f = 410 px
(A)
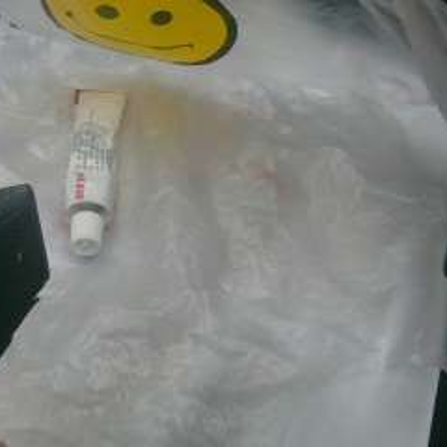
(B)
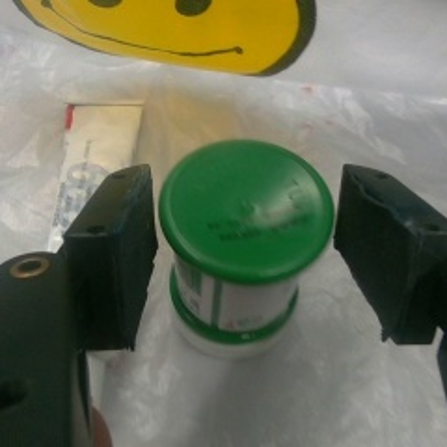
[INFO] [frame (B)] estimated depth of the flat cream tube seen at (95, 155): 6 inches
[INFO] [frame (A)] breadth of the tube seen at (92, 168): 1 inch
